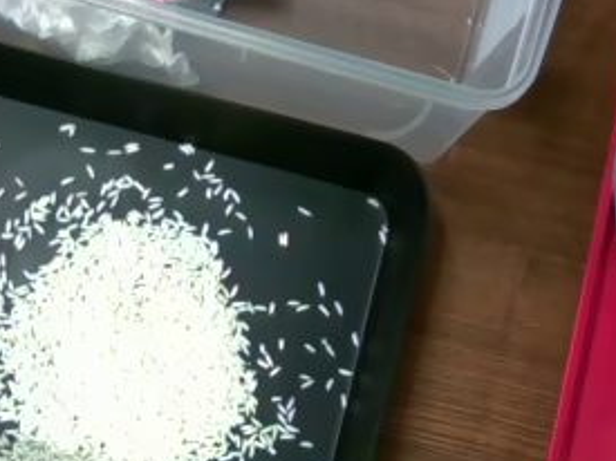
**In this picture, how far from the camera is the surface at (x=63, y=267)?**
33.1 cm

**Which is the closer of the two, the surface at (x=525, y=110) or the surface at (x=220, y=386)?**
the surface at (x=220, y=386)

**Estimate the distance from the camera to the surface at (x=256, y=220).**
34.3 cm

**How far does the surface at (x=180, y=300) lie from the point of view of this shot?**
33.1 cm

